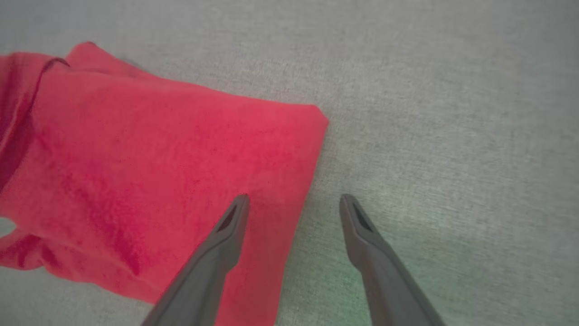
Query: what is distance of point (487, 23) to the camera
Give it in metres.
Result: 0.17 m.
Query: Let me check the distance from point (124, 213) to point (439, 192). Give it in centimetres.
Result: 19 cm.
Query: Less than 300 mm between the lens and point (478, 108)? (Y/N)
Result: Y.
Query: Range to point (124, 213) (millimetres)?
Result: 133 mm.
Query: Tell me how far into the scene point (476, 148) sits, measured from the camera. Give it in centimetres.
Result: 14 cm.
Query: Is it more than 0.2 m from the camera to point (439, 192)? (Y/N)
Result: N.
